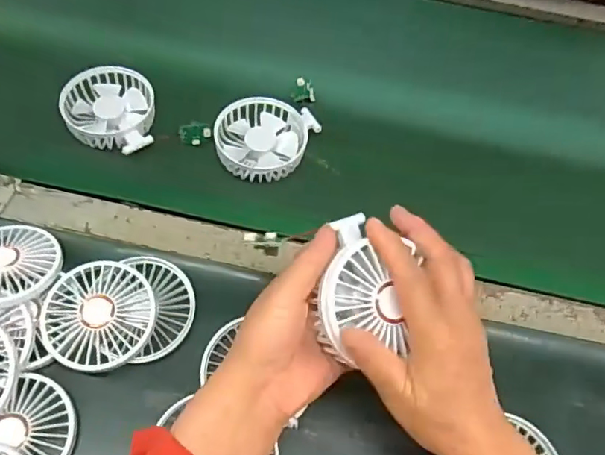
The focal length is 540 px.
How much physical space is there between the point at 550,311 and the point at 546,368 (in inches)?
2.08

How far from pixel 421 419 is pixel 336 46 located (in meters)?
0.595

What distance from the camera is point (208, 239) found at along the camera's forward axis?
490 millimetres

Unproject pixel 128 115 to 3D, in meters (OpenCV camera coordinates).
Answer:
(-0.175, -0.113, 0.535)

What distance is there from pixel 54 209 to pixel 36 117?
0.202m

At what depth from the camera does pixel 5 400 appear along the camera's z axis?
0.386 metres

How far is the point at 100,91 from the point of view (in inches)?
21.35

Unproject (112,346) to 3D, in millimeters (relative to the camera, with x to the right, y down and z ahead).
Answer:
(-148, 92, 412)

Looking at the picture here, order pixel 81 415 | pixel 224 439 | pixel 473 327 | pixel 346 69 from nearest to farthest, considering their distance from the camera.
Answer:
pixel 224 439, pixel 473 327, pixel 81 415, pixel 346 69

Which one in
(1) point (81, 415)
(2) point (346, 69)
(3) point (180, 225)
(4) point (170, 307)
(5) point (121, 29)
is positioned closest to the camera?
(1) point (81, 415)

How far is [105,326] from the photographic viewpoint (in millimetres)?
417

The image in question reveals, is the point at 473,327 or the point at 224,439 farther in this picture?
the point at 473,327

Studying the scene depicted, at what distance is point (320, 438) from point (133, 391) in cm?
15.1

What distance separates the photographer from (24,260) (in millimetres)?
434

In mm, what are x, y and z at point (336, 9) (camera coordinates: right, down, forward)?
(47, -306, 765)

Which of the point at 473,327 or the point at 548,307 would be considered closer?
the point at 473,327

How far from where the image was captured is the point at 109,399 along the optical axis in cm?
41.5

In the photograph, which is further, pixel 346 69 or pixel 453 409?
pixel 346 69

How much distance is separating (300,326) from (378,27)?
1.862 ft

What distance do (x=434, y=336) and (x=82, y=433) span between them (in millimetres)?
274

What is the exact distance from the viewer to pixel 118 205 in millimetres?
496

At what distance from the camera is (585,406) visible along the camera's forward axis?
1.449 ft

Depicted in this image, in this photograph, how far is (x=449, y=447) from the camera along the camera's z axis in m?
0.332
